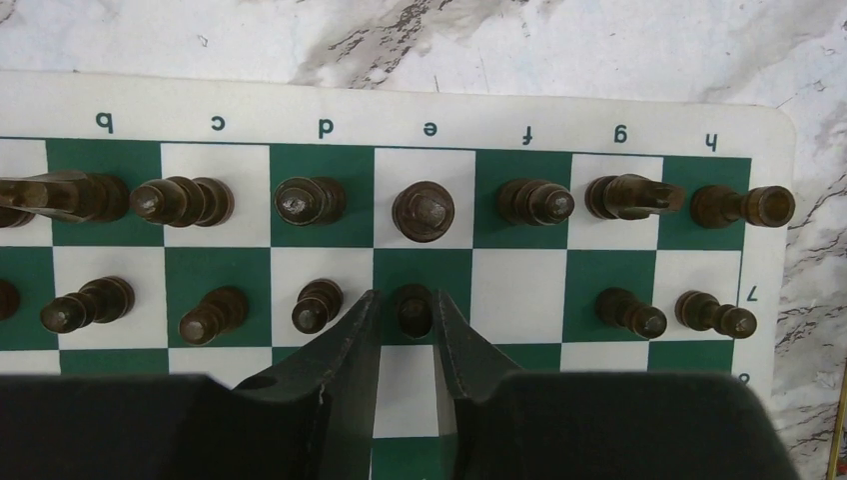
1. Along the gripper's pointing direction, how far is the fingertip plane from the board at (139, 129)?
About 0.045 metres
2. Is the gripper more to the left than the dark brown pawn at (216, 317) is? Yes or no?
No
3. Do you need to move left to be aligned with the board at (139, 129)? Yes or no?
Yes
